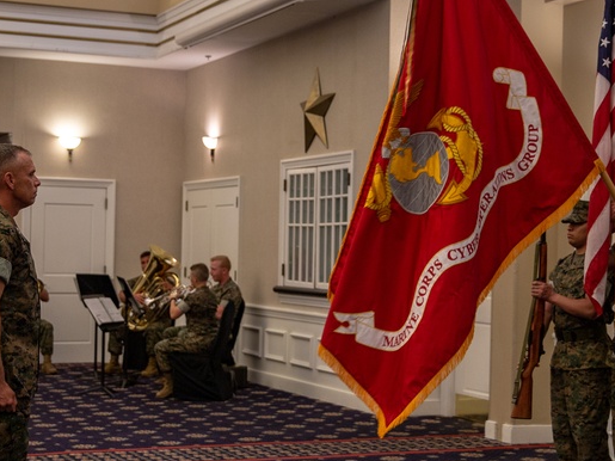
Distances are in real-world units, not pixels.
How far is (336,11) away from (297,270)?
8.63 ft

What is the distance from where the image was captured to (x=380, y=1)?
11.3 metres

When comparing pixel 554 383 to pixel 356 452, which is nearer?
pixel 554 383

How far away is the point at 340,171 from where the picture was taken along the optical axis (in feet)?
38.9

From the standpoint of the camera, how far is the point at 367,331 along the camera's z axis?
14.9 ft

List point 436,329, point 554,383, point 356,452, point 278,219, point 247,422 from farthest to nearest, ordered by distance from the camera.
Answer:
point 278,219 > point 247,422 > point 356,452 > point 554,383 > point 436,329

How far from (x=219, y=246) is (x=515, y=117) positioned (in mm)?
10297

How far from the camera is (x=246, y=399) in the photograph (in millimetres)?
12083

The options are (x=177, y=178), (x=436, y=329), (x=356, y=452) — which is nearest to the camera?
(x=436, y=329)

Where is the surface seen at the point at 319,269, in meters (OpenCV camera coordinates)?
(0.12, 0.38, 12.21)

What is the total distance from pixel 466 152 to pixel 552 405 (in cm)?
245

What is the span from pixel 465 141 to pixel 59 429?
6007 millimetres

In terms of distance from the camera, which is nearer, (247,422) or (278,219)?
(247,422)

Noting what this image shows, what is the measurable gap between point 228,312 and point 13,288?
7.40m

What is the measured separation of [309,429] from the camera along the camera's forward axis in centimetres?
992

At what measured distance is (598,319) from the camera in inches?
247

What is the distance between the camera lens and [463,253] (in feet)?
14.7

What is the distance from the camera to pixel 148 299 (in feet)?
44.5

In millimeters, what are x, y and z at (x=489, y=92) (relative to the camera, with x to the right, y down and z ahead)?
(677, -515, 4639)

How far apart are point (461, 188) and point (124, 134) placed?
38.4 ft

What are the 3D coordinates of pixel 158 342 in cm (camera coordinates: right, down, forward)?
(-152, 114, 1287)

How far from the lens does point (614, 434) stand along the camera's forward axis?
6.25 m
